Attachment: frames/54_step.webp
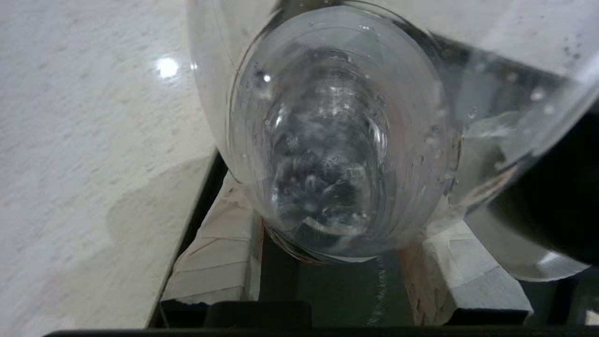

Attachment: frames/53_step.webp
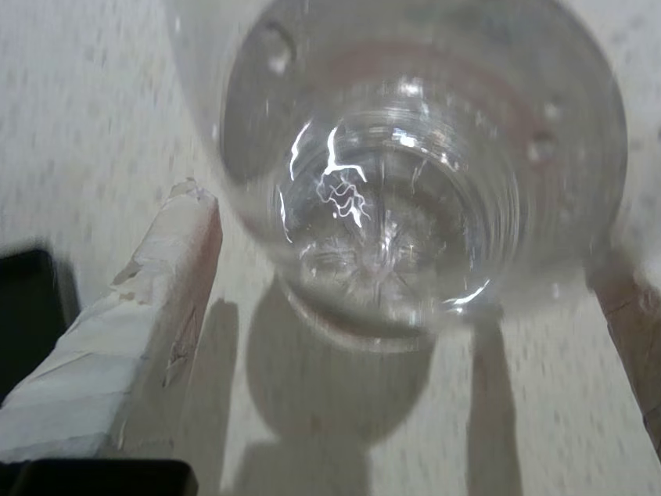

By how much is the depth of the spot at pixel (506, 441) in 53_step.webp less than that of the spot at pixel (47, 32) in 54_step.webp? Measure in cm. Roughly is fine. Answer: 3
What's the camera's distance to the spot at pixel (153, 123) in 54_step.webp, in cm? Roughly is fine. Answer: 20
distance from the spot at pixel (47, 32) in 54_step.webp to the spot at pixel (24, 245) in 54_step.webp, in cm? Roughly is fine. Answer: 14
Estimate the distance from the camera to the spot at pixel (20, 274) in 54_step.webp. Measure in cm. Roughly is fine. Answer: 18
